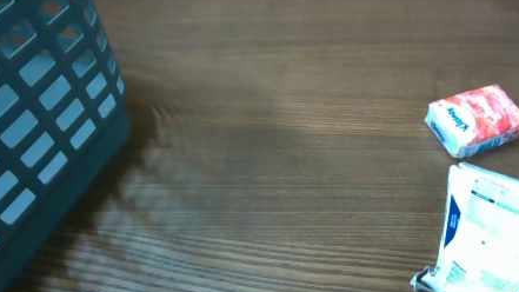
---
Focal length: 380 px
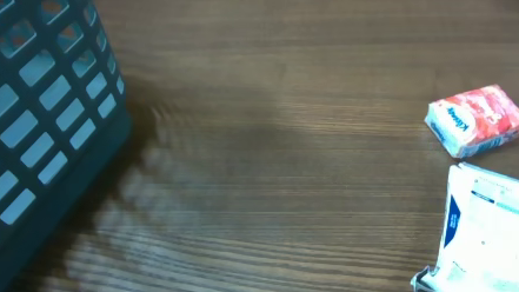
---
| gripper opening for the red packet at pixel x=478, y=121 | 2.9 in |
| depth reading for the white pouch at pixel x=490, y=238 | 10.7 in |
